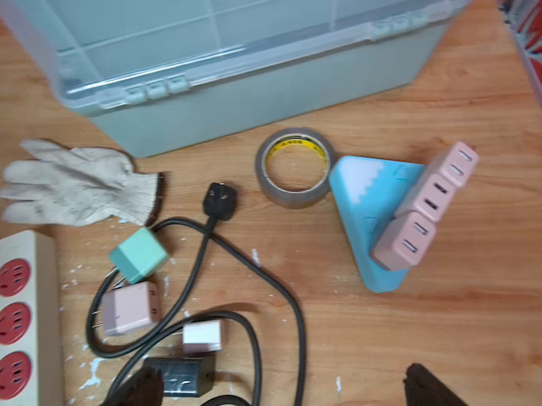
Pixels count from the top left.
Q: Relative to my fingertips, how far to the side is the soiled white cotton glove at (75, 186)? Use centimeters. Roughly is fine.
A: Roughly 25 centimetres to the left.
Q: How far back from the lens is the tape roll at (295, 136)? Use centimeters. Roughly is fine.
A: Approximately 34 centimetres.
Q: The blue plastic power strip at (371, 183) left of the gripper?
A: no
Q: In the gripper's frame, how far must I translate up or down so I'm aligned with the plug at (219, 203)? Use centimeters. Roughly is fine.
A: Move the gripper 2 centimetres down.
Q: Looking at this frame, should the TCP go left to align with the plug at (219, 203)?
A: yes
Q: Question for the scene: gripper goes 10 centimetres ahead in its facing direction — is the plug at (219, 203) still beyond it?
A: yes
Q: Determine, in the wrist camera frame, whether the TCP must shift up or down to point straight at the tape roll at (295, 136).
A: Nudge it up.
